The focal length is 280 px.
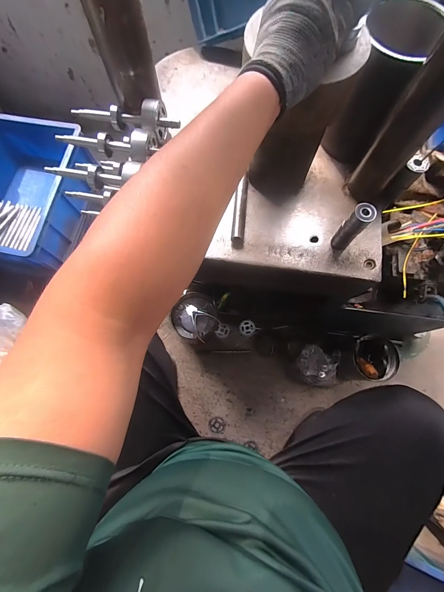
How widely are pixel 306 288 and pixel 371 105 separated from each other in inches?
18.82

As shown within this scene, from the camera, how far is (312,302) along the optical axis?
2.728ft

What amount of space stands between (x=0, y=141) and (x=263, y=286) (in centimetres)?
88.3

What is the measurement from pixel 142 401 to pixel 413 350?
33.14 inches

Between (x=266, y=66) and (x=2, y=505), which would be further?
(x=266, y=66)

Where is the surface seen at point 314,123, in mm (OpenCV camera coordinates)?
(120, -223, 357)

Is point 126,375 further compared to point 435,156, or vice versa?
point 435,156

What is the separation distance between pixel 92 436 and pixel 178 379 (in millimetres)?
692

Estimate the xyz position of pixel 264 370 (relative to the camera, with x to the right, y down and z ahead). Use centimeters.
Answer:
(13.1, 23.0, 84.6)

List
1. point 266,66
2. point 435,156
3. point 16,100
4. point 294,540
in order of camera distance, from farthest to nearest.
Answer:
point 16,100 → point 435,156 → point 294,540 → point 266,66

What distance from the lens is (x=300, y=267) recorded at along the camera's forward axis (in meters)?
0.480

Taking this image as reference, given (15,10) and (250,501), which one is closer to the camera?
(250,501)

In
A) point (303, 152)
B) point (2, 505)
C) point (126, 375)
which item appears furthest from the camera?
point (303, 152)

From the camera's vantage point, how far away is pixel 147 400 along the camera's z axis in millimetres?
429

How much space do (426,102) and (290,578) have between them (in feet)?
1.866

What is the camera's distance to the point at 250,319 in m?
0.883

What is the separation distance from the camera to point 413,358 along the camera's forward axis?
2.856 ft

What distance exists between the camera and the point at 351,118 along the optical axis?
0.483 m

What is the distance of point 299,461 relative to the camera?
1.471ft

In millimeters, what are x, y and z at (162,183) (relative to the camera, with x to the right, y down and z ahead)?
(-46, -86, 210)

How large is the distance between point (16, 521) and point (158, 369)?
0.312 meters

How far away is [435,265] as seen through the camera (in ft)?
1.822

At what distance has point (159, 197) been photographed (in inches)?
8.13
